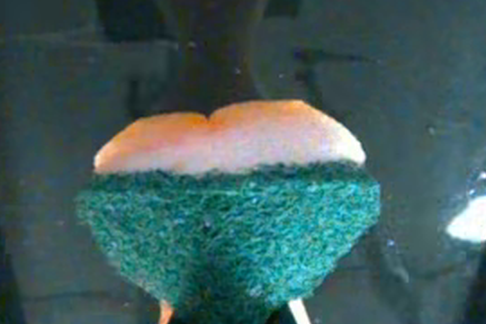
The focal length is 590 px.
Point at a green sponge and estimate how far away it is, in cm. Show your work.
Pixel: (229, 242)
Edge pixels: (173, 306), (375, 181)
Apparent size = √((375 - 173)² + (306 - 181)²) = 238 px
Physical size ≈ 3.4 cm
Depth = focal length × physical size / apparent size = 590 × 3.4 / 238 = 8.4 cm
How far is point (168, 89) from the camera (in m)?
0.153
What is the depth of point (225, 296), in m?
0.081
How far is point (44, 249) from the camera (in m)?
0.176
